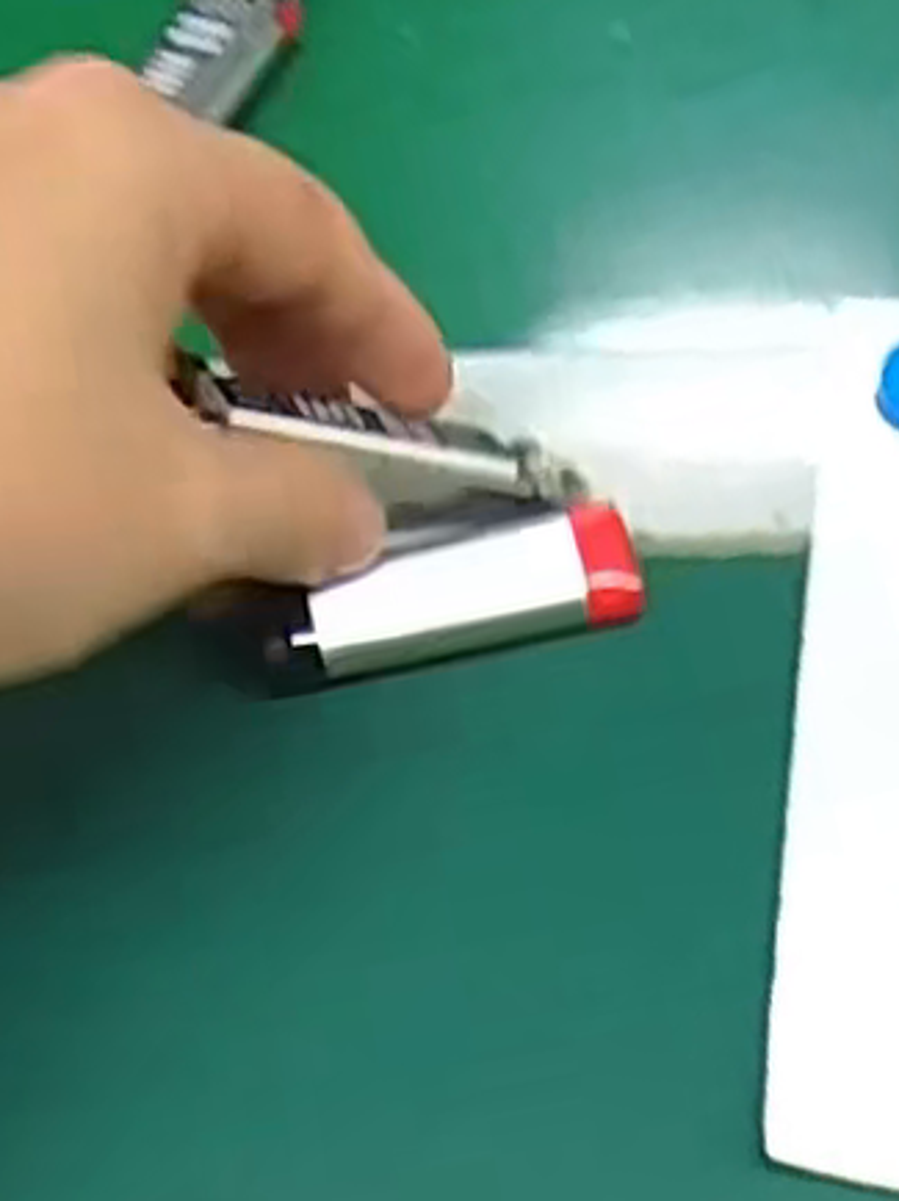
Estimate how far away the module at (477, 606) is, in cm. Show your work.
Edges: (263, 635), (639, 559)
Physical span ≈ 5.6 cm
Apparent span = sqrt((639 - 263)^2 + (635 - 559)^2) = 384 px
Focal length ≈ 1880 px
Distance = focal length * physical span / apparent span = 1880 * 5.6 / 384 = 27.4 cm
